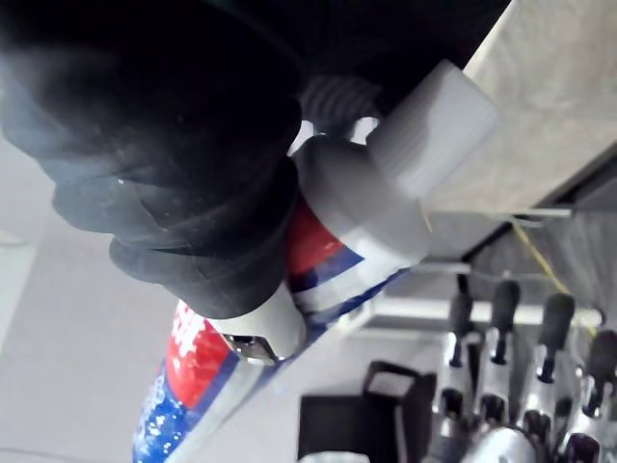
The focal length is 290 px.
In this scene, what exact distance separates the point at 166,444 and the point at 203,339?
0.092m

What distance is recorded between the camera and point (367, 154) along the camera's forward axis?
0.074 metres

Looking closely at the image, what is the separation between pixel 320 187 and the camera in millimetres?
75

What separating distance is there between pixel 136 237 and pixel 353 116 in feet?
0.237

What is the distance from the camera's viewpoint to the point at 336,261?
0.277 feet

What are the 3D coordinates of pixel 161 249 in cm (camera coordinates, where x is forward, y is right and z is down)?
(6.6, -3.1, 0.2)

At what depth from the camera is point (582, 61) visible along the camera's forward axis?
0.216 metres

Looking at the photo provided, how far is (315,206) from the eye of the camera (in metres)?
0.077

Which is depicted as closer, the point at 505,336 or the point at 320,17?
the point at 320,17

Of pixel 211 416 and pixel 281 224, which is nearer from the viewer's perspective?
pixel 281 224

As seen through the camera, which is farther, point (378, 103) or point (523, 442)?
point (523, 442)

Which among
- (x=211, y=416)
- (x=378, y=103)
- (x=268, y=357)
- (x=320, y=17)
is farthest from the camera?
(x=211, y=416)

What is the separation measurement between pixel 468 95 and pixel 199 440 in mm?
181

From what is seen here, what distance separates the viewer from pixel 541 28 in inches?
7.74

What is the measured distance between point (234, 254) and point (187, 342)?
71 mm

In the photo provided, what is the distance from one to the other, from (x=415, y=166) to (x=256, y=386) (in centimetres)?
10.8

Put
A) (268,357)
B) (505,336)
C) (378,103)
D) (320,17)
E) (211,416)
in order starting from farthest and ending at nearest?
(505,336) > (211,416) > (268,357) > (378,103) > (320,17)

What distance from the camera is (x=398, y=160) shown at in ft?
0.233

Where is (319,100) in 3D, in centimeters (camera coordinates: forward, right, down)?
(9.1, 0.6, -4.4)

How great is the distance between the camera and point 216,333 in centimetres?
10.8

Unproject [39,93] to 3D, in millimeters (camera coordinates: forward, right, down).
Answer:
(40, -37, -21)

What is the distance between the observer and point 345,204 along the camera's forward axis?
0.074m

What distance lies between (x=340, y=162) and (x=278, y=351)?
0.072 metres
